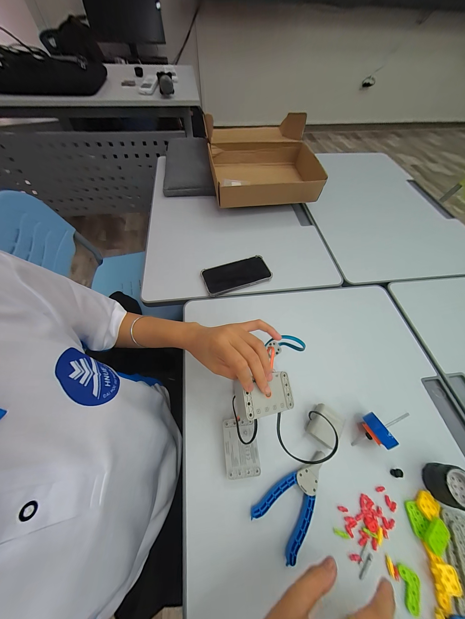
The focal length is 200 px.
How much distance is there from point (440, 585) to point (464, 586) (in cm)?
3.4

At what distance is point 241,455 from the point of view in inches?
11.70

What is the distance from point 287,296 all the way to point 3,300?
0.448m

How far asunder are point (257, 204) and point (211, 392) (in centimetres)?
52.2

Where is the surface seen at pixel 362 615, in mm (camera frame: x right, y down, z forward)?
(114, 267, 173)

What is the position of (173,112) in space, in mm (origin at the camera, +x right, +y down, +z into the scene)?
(-243, -812, 816)

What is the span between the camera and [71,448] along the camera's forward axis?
0.590 ft

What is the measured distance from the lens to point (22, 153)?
855 mm

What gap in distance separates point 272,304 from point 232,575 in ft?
1.393

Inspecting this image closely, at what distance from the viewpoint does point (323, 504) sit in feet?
0.948

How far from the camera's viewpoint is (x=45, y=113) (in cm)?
75.4

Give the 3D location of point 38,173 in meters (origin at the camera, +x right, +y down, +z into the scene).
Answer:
(-0.894, -0.628, 0.913)

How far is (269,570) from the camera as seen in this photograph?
0.248m

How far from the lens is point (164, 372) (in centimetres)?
67.8

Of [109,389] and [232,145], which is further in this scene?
[232,145]

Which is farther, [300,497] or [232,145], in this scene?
[232,145]

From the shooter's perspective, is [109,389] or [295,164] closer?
[109,389]

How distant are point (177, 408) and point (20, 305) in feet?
1.940

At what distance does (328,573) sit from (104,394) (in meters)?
0.300

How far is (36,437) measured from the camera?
160 millimetres

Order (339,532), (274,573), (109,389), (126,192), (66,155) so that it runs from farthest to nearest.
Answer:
(126,192) → (66,155) → (339,532) → (274,573) → (109,389)

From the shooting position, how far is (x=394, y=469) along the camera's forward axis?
1.009 ft

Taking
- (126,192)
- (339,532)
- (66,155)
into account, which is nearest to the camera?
(339,532)
